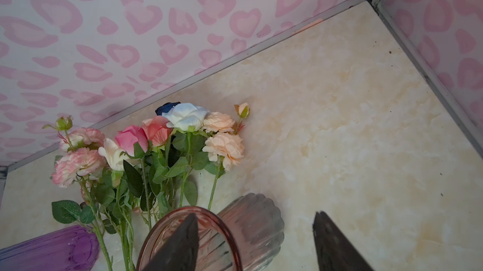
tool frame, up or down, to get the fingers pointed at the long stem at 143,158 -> To aim directly at the long stem at 143,158, the end effector must shift, in its own frame, down.
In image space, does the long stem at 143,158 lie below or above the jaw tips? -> The long stem at 143,158 appears above the jaw tips in the image.
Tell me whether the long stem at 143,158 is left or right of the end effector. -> To reach the long stem at 143,158, the hand has to go left.
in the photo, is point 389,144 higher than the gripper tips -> Yes.
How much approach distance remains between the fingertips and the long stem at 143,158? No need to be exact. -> The along-axis distance from the fingertips to the long stem at 143,158 works out to 24 centimetres.
